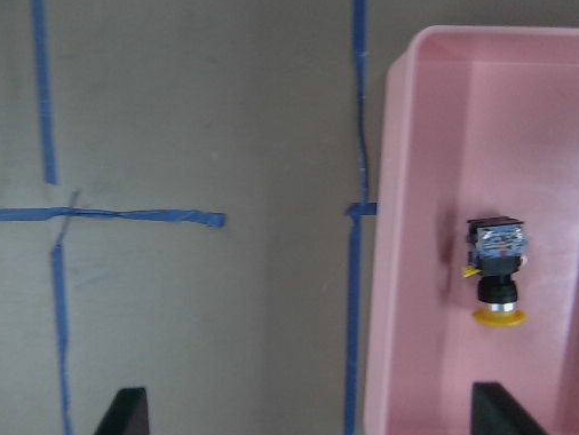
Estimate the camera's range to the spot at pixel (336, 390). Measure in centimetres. It's about 44.2 centimetres away.
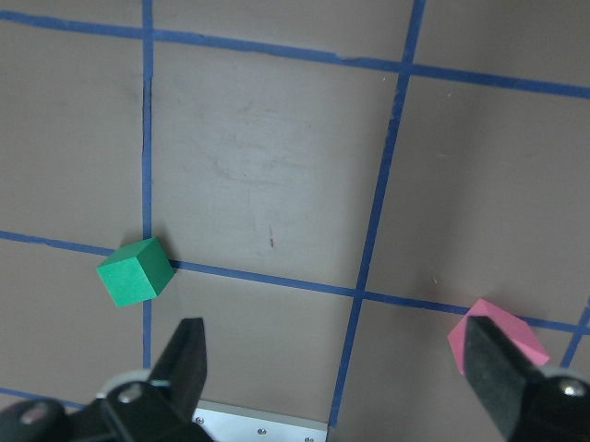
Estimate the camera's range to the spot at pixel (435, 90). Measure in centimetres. It's about 38.9 centimetres away.
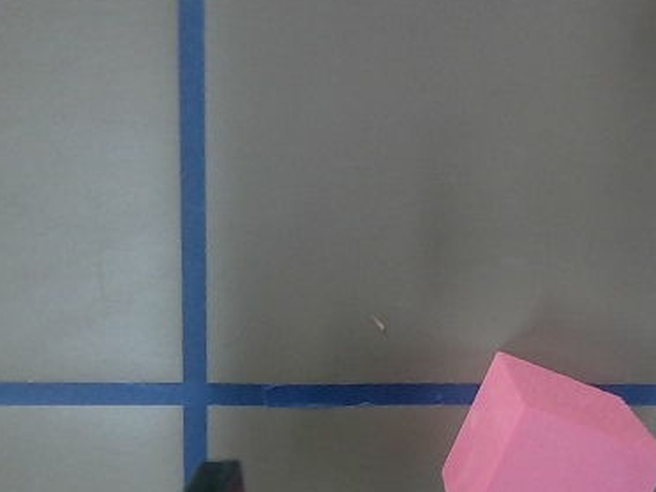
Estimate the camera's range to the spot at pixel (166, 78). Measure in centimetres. It's about 32.9 centimetres away.
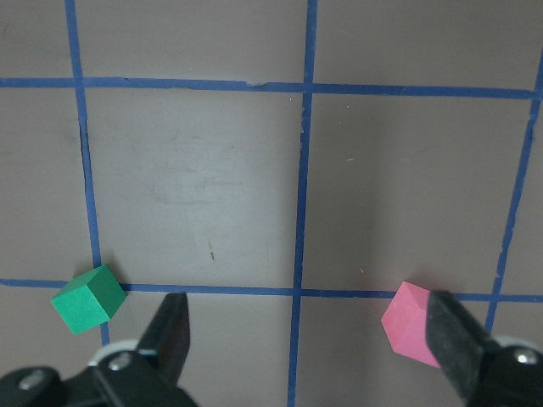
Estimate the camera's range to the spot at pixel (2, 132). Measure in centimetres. It's about 42.7 centimetres away.
